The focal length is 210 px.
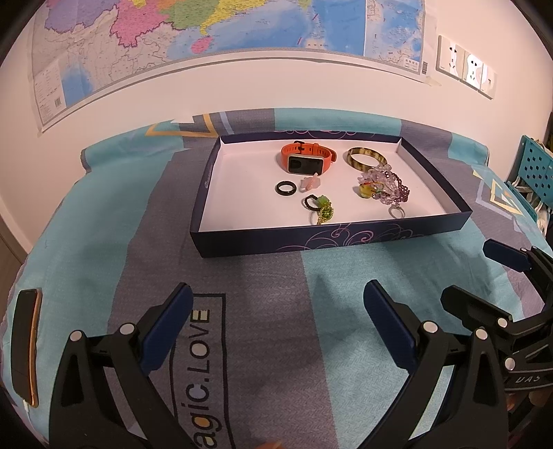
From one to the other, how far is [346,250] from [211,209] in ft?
0.451

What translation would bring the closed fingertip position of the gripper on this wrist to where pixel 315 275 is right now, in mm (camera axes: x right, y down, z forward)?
(30, 6, 31)

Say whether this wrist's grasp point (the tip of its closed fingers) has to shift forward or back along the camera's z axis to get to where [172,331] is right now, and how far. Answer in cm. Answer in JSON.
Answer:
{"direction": "back", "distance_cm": 5.3}

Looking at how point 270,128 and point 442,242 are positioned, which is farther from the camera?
point 270,128

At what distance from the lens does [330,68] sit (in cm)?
28.7

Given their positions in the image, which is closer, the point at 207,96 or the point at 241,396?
the point at 241,396

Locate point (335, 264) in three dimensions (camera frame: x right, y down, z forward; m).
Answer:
(0.047, 0.034, 0.168)

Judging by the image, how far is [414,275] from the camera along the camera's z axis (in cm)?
15.6

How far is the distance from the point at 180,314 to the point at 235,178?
188mm

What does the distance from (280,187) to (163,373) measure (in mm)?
212

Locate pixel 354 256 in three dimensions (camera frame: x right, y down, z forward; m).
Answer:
(0.066, 0.028, 0.174)

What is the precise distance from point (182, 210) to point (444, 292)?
0.243 meters

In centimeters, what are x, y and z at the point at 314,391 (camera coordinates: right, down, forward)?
(2.3, 10.5, 10.0)

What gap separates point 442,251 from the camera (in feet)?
0.559

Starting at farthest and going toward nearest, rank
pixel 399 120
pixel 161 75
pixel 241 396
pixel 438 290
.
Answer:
pixel 399 120
pixel 161 75
pixel 438 290
pixel 241 396

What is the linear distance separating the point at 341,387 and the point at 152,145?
17.20 inches

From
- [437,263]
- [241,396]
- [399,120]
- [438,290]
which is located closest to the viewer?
[241,396]

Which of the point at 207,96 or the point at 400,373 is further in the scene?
the point at 207,96

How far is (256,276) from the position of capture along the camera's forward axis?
16.2cm

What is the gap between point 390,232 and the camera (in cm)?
17.2

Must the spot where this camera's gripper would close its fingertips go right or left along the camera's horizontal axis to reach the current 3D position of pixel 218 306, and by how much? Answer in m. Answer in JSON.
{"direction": "left", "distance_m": 0.043}

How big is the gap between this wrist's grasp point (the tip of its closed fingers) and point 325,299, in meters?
0.045

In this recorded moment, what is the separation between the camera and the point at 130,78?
250mm

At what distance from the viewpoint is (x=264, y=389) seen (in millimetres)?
102

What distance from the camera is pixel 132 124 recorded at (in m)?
0.314

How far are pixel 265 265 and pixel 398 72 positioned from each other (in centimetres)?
41.7

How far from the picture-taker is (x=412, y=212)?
0.209m
